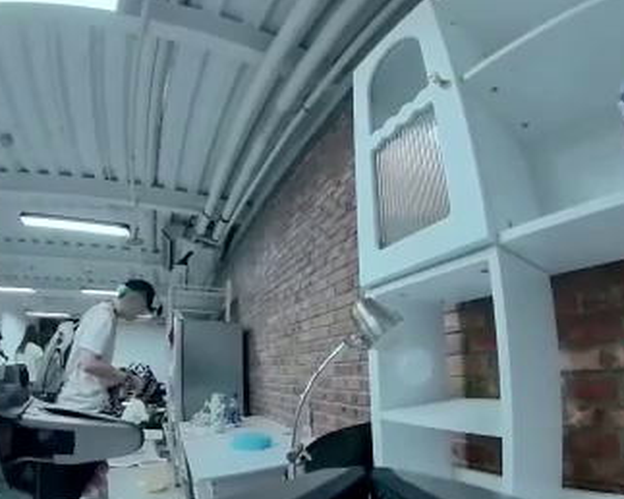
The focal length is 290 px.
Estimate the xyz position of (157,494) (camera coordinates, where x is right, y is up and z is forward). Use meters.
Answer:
(-1.470, -1.961, 1.889)

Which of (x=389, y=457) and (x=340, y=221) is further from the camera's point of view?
(x=340, y=221)

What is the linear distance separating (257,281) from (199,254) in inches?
62.44

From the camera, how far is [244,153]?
232.3 cm

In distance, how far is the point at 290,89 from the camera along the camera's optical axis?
5.174 ft

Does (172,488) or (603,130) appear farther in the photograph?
(172,488)

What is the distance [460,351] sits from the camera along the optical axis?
65.4 cm

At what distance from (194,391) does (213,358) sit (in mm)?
293

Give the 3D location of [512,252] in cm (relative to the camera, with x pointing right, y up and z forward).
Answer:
(28.5, 0.9, 36.4)

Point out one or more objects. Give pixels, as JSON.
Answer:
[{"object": "lamp", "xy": [331, 360]}]

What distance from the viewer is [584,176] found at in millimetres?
430

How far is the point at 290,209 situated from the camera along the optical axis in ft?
6.46

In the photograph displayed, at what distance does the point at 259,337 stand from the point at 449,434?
177.9cm

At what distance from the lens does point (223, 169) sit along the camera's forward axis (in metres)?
2.19

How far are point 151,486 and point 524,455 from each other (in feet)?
9.78

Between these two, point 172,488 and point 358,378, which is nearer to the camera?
point 358,378

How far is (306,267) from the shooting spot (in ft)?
5.24

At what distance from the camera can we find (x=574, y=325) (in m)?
0.42
